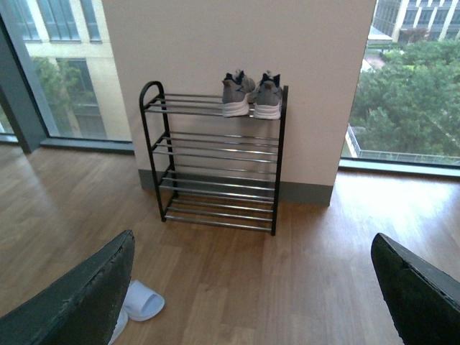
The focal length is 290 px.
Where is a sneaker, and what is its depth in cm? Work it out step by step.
Pixel: (238, 85)
Edge pixels: (238, 71), (238, 115)
Size in the image = 115 - 71 = 44 px
Physical size ≈ 13.3 cm
Depth = focal length · physical size / size in the image = 290 · 13.3 / 44 = 87.7 cm
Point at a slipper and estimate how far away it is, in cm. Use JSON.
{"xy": [142, 303], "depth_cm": 85.8}
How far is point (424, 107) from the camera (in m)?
1.313
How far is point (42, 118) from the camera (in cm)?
178.8
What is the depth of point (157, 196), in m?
1.277
